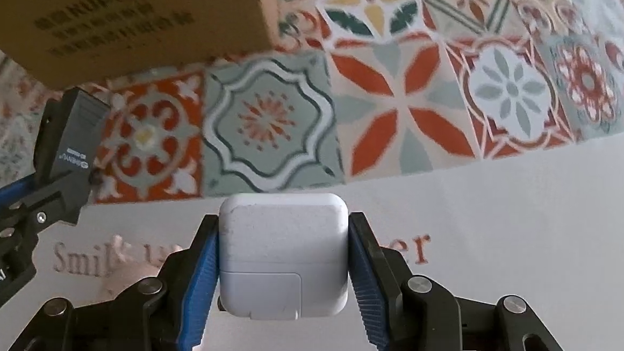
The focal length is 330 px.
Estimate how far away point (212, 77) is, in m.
0.24
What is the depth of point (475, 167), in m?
0.18
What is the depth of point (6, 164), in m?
0.26
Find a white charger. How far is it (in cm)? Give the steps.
Pixel: (284, 253)
Endpoints: (219, 257), (348, 256)
Size in pixels = sqrt((348 - 219)^2 + (257 - 256)^2) = 129 px
Physical size: about 4.2 cm
Depth = focal length * physical size / size in pixels = 330 * 4.2 / 129 = 10.7 cm
